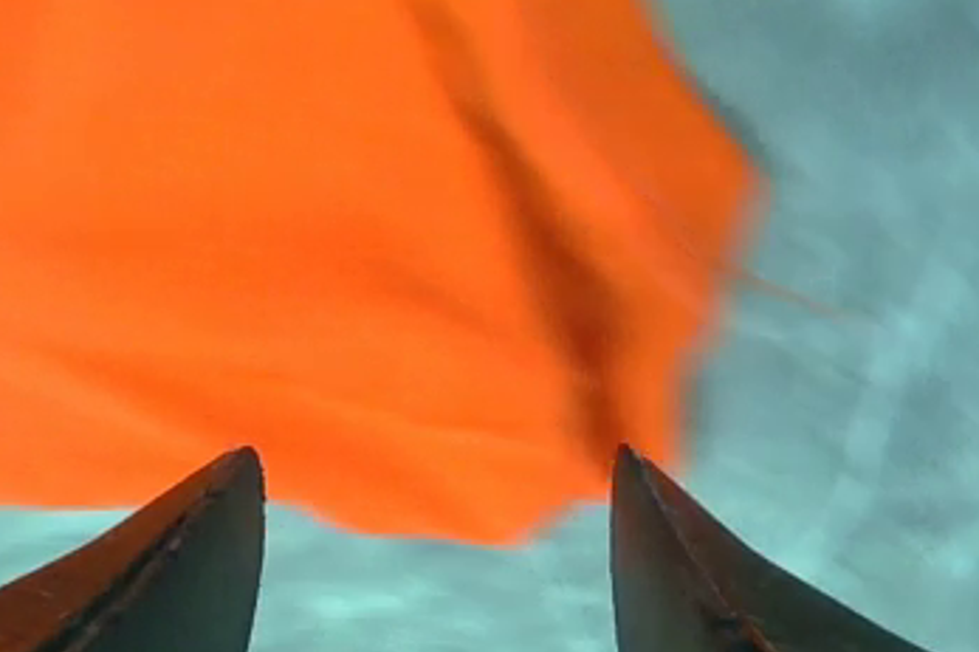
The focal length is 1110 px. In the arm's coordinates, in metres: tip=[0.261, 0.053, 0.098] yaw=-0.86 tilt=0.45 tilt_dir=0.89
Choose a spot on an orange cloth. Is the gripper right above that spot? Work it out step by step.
Orange cloth: at (94, 80)
Where the gripper would land: (486, 251)
Offset right in the image ≈ -0.080 m
Offset up in the image ≈ 0.033 m
Image right, in the arm's axes = (cos(yaw), sin(yaw)) = (cos(-0.86), sin(-0.86)) = (0.652, -0.758)
Image up, in the arm's axes = (-sin(yaw), cos(yaw)) = (0.758, 0.652)
Move = offset right × image right + offset up × image up = -0.080 × (0.652, -0.758) + 0.033 × (0.758, 0.652) = (-0.027, 0.082) m
Goal = tip + move = (0.261, 0.053) + (-0.027, 0.082) = (0.234, 0.135) m
Distance to move = √((-0.027)² + 0.082²) = 0.086 m
Lined up (within 0.02 m)? 0.086 ≥ 0.02, so no
